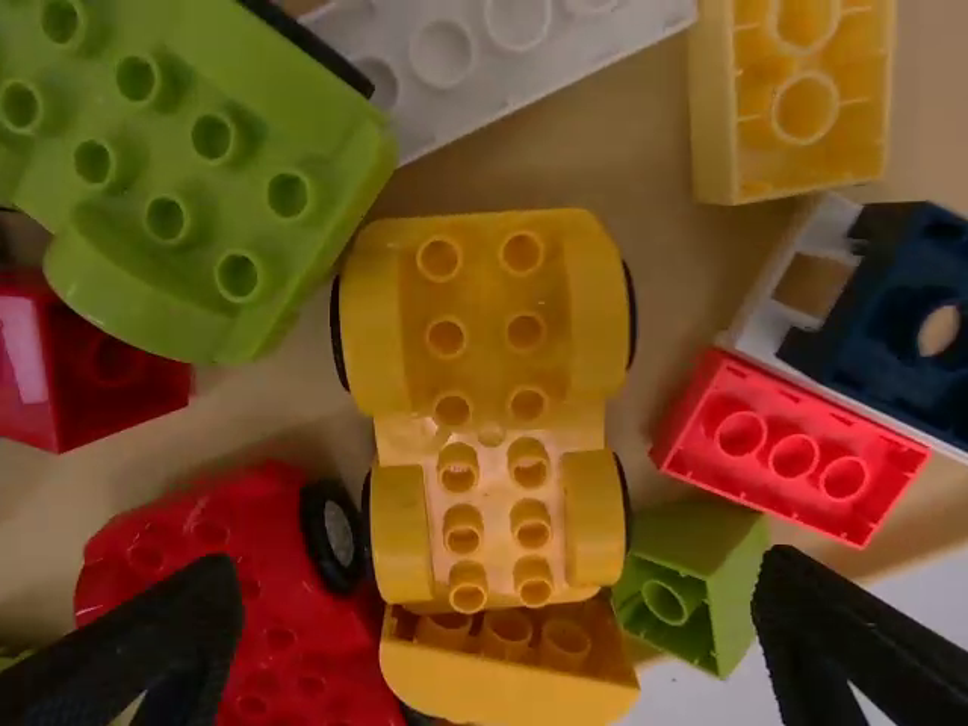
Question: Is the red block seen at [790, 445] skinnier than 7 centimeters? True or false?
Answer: true

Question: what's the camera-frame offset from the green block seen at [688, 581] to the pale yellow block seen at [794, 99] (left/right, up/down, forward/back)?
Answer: right by 1.2 centimeters, up by 10.8 centimeters, back by 3.0 centimeters

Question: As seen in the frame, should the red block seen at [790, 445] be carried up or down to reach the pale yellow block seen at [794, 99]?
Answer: up

